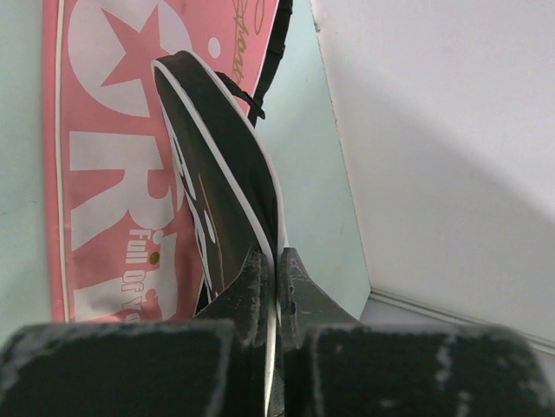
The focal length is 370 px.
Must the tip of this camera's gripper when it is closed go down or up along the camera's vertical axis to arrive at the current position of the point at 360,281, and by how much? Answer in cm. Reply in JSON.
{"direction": "down", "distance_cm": 17.4}

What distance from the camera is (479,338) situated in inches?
1.30

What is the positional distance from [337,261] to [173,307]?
1.633 feet

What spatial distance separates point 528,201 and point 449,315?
500 mm

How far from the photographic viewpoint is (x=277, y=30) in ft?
1.426

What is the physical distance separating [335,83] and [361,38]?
3.61 inches

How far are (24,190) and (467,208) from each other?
0.687 metres

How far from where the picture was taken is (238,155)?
0.145 metres

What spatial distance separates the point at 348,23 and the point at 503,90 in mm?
234

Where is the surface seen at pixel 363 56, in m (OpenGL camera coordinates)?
(0.131, 0.229, -0.560)

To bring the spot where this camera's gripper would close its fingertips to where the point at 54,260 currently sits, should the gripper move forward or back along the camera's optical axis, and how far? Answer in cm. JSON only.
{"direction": "forward", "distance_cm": 11.9}

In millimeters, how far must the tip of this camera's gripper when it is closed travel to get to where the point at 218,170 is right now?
40

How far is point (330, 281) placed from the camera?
782 millimetres

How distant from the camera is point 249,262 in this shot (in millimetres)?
121

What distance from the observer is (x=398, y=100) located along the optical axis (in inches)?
23.18

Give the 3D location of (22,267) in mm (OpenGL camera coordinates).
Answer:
(-178, -41, -261)

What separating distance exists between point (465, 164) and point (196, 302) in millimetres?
493

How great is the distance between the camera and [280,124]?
507 mm

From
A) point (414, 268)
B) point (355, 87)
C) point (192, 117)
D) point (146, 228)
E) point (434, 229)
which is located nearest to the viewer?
point (192, 117)

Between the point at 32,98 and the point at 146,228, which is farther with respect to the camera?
the point at 146,228

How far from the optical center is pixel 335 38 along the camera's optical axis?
0.558m

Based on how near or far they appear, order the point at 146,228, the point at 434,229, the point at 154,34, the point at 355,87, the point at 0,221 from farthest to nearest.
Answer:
the point at 434,229
the point at 355,87
the point at 146,228
the point at 154,34
the point at 0,221

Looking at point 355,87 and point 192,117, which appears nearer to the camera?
point 192,117

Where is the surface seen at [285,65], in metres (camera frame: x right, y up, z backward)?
(0.011, 0.188, -0.491)

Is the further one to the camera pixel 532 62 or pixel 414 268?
pixel 414 268

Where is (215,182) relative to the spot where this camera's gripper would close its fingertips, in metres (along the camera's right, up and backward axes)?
(-0.025, 0.029, -0.005)

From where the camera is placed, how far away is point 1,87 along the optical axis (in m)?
0.230
